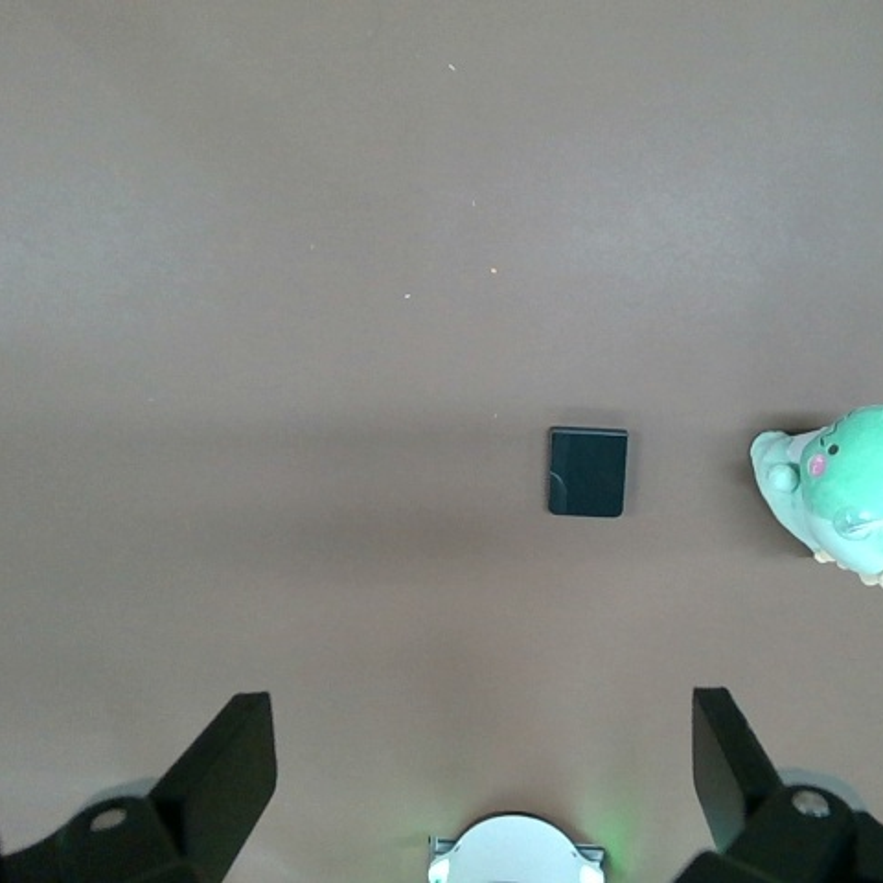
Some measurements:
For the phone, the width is 7.2 centimetres.
